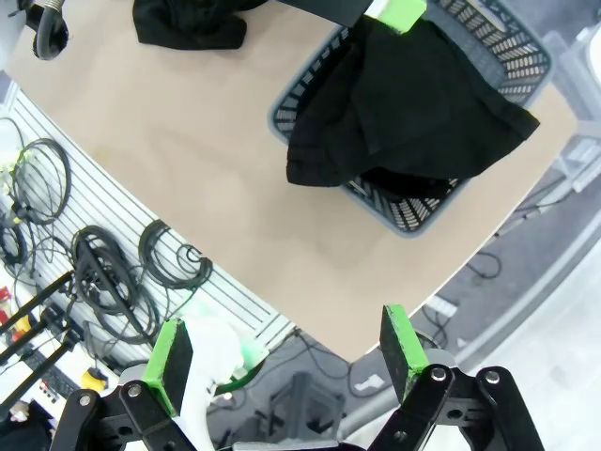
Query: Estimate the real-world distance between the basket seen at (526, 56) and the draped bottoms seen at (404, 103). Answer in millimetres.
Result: Roughly 229 mm in a straight line.
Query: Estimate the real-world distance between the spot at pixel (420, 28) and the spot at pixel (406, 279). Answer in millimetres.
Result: Roughly 373 mm in a straight line.
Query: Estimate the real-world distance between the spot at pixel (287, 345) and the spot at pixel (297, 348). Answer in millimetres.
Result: Roughly 52 mm in a straight line.
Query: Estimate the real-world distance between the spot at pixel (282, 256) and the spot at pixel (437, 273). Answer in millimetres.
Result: Roughly 254 mm in a straight line.
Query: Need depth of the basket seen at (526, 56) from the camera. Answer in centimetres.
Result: That's 33.4 cm.
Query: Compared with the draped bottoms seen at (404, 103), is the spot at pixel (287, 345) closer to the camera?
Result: no
